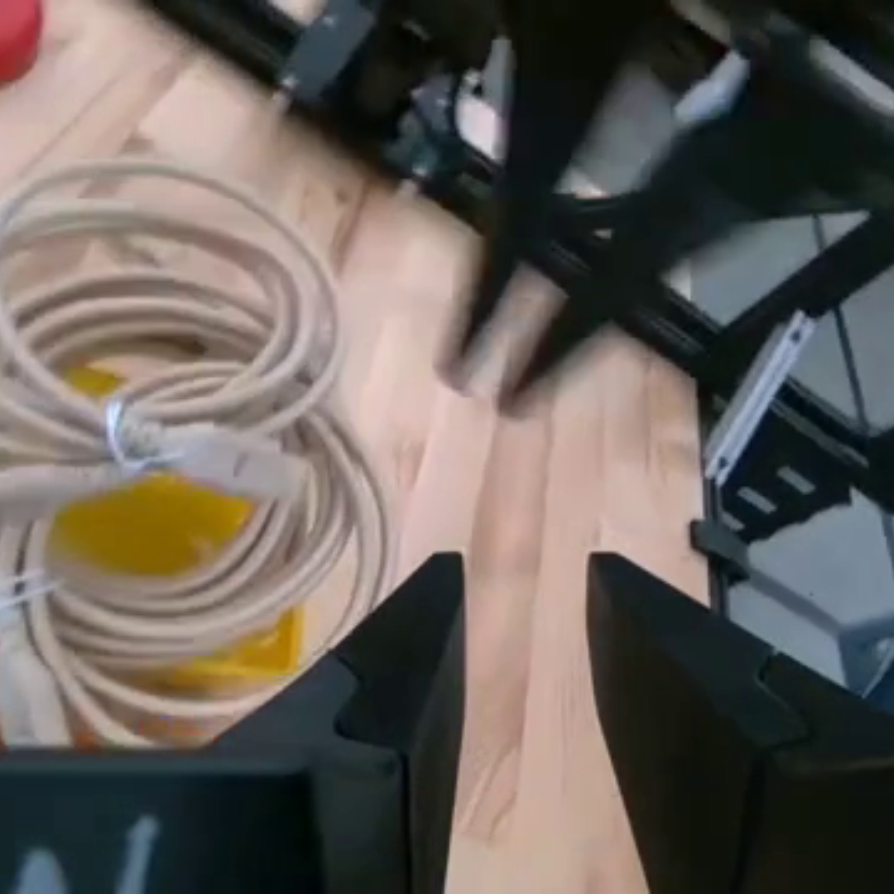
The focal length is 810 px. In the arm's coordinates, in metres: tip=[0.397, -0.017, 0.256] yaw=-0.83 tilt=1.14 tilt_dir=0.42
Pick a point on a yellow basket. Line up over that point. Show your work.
Yellow basket: at (167, 535)
Spot straight below the gripper: below the image
Offset right in the image ≈ -0.006 m
Offset up in the image ≈ 0.141 m
Image right, in the arm's axes = (cos(yaw), sin(yaw)) = (cos(-0.83), sin(-0.83)) = (0.675, -0.738)
Image up, in the arm's axes = (-sin(yaw), cos(yaw)) = (0.738, 0.675)
Move = offset right · image right + offset up · image up = -0.006 · (0.675, -0.738) + 0.141 · (0.738, 0.675) = (0.100, 0.100) m
New position = tip + move = (0.397, -0.017) + (0.100, 0.100) = (0.497, 0.083) m
Distance to move = √(0.100² + 0.100²) = 0.141 m
Lined up already (within 0.02 m)? 0.141 ≥ 0.02, so no
